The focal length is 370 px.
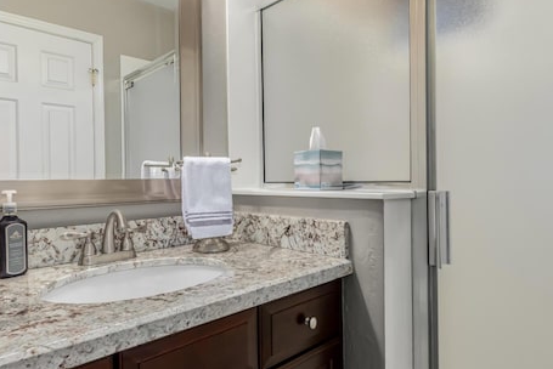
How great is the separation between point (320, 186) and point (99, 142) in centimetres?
68

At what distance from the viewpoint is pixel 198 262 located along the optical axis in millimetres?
1078

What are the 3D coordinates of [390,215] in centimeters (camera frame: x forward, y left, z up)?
(96, -30, -8)

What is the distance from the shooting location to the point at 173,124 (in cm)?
130

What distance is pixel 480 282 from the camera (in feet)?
3.47

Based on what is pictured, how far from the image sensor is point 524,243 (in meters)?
0.99

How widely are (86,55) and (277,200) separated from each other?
28.4 inches

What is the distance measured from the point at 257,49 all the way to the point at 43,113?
2.82ft

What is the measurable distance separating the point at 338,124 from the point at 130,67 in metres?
0.71

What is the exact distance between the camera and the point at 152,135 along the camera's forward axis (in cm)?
125

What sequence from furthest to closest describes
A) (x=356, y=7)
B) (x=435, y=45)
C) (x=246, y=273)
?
1. (x=356, y=7)
2. (x=435, y=45)
3. (x=246, y=273)

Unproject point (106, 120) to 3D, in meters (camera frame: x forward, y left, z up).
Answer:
(1.13, 0.51, 0.19)

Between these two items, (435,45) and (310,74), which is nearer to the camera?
(435,45)

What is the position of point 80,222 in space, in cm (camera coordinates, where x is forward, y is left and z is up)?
(108, 56, -11)

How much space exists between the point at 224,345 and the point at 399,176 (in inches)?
27.6

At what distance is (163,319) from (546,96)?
101 cm

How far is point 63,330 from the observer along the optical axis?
0.57m

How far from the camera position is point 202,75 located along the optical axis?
53.9 inches

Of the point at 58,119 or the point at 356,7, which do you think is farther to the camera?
the point at 356,7

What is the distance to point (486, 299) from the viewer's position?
1.05 m

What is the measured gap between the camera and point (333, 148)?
4.28 ft

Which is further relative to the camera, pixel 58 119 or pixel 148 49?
pixel 148 49

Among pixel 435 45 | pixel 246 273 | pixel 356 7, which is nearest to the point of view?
pixel 246 273
